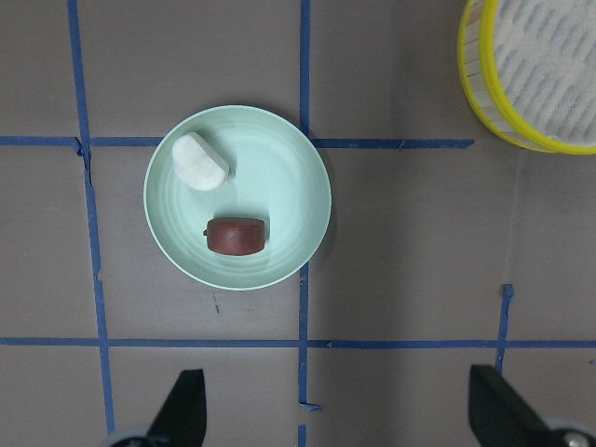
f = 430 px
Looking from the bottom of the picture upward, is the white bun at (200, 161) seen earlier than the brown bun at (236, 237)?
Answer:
no
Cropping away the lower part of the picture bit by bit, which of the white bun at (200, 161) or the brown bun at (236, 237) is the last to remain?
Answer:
the white bun
